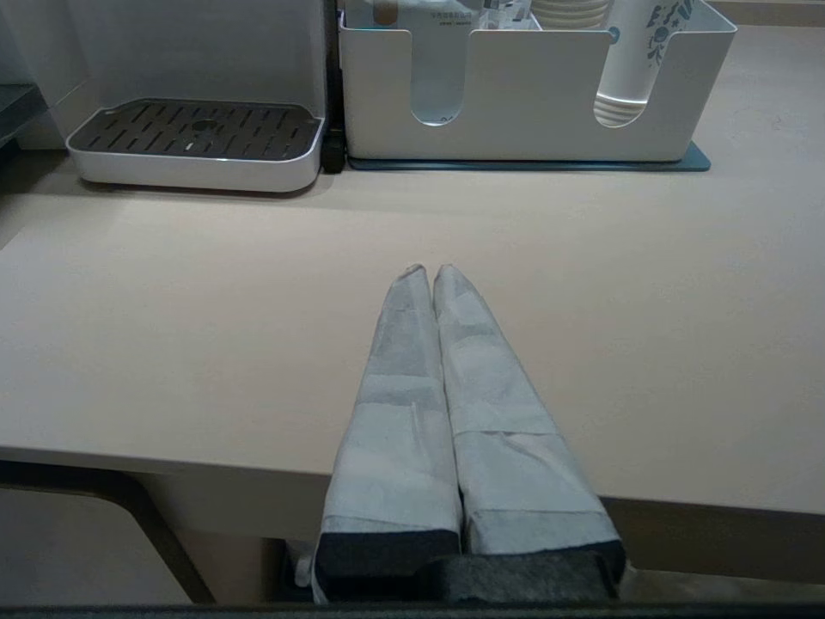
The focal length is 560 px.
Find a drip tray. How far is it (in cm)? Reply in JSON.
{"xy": [208, 130], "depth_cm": 43.9}
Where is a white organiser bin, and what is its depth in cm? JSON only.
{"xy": [525, 121], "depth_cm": 43.2}
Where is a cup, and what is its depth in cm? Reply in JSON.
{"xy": [625, 95], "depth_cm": 42.5}
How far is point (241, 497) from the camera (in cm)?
28.5
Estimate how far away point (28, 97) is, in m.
0.417
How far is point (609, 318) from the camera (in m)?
0.334
